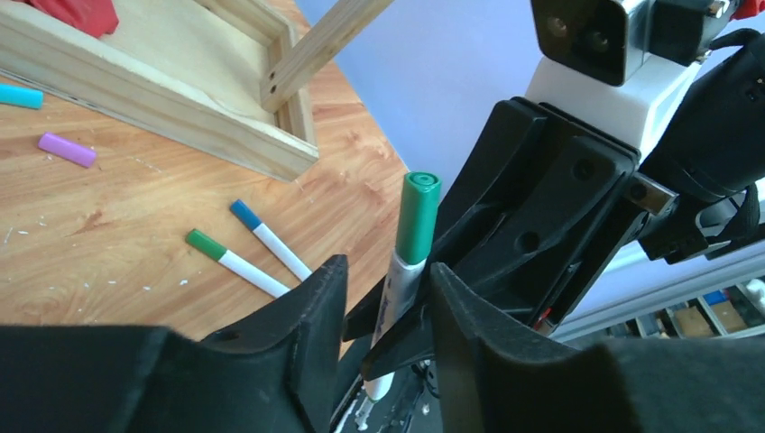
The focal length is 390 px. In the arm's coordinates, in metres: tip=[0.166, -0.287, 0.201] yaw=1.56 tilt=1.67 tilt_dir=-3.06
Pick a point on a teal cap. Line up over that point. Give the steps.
Teal cap: pixel (18, 96)
Spot straight below the gripper: (163, 407)
Error right in the image ≈ -0.174 m
Error up in the image ≈ 0.141 m
Image right, in the arm's axes = (cos(yaw), sin(yaw)) = (cos(1.56), sin(1.56)) = (0.011, 1.000)
Image up, in the arm's axes = (-sin(yaw), cos(yaw)) = (-1.000, 0.011)
Move = error right × image right + error up × image up = -0.174 × (0.011, 1.000) + 0.141 × (-1.000, 0.011) = (-0.143, -0.172) m
Target = tip + move = (0.166, -0.287) + (-0.143, -0.172) = (0.023, -0.459) m
Length of the move = √((-0.143)² + (-0.172)²) = 0.224 m
Lined up before the move (within 0.02 m)? 0.224 ≥ 0.02, so no
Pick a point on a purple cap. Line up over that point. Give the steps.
Purple cap: pixel (67, 150)
Spot straight below the gripper: (163, 407)
Error right in the image ≈ -0.133 m
Error up in the image ≈ 0.124 m
Image right, in the arm's axes = (cos(yaw), sin(yaw)) = (cos(1.56), sin(1.56)) = (0.011, 1.000)
Image up, in the arm's axes = (-sin(yaw), cos(yaw)) = (-1.000, 0.011)
Move = error right × image right + error up × image up = -0.133 × (0.011, 1.000) + 0.124 × (-1.000, 0.011) = (-0.125, -0.132) m
Target = tip + move = (0.166, -0.287) + (-0.125, -0.132) = (0.041, -0.419) m
Length of the move = √((-0.125)² + (-0.132)²) = 0.182 m
Lined up before the move (within 0.02 m)? 0.182 ≥ 0.02, so no
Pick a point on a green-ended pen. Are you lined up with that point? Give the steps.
Green-ended pen: pixel (236, 263)
Spot straight below the gripper: (163, 407)
Error right in the image ≈ 0.005 m
Error up in the image ≈ 0.115 m
Image right, in the arm's axes = (cos(yaw), sin(yaw)) = (cos(1.56), sin(1.56)) = (0.011, 1.000)
Image up, in the arm's axes = (-sin(yaw), cos(yaw)) = (-1.000, 0.011)
Move = error right × image right + error up × image up = 0.005 × (0.011, 1.000) + 0.115 × (-1.000, 0.011) = (-0.115, 0.006) m
Target = tip + move = (0.166, -0.287) + (-0.115, 0.006) = (0.051, -0.281) m
Length of the move = √((-0.115)² + 0.006²) = 0.115 m
Lined up (within 0.02 m)? 0.115 ≥ 0.02, so no
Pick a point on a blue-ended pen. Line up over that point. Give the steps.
Blue-ended pen: pixel (269, 239)
Spot straight below the gripper: (163, 407)
Error right in the image ≈ 0.024 m
Error up in the image ≈ 0.157 m
Image right, in the arm's axes = (cos(yaw), sin(yaw)) = (cos(1.56), sin(1.56)) = (0.011, 1.000)
Image up, in the arm's axes = (-sin(yaw), cos(yaw)) = (-1.000, 0.011)
Move = error right × image right + error up × image up = 0.024 × (0.011, 1.000) + 0.157 × (-1.000, 0.011) = (-0.157, 0.026) m
Target = tip + move = (0.166, -0.287) + (-0.157, 0.026) = (0.009, -0.261) m
Length of the move = √((-0.157)² + 0.026²) = 0.159 m
Lined up before the move (within 0.02 m)? 0.159 ≥ 0.02, so no
